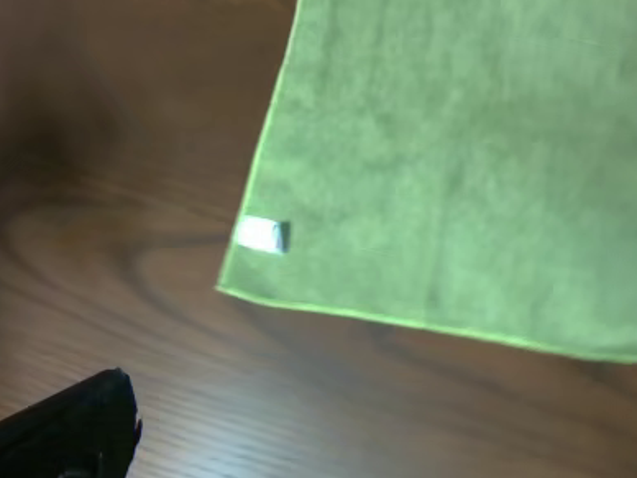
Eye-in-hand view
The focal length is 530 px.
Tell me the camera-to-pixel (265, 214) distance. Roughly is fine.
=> about 39 cm
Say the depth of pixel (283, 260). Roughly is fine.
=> about 38 cm
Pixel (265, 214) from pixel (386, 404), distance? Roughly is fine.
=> about 16 cm
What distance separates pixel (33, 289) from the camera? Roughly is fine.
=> about 42 cm
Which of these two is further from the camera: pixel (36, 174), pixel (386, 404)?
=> pixel (36, 174)
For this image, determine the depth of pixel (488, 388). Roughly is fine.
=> about 33 cm
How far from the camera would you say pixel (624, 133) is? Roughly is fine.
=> about 34 cm
